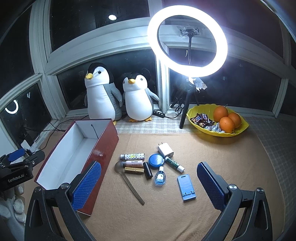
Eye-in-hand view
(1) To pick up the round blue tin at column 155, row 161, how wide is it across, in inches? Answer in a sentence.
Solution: The span of the round blue tin at column 155, row 161 from edge to edge is 2.0 inches.
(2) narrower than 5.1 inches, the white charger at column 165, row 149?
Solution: Yep.
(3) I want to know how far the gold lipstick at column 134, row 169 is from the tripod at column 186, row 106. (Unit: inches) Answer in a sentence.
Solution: The estimated distance from the tripod at column 186, row 106 to the gold lipstick at column 134, row 169 is 11.9 inches.
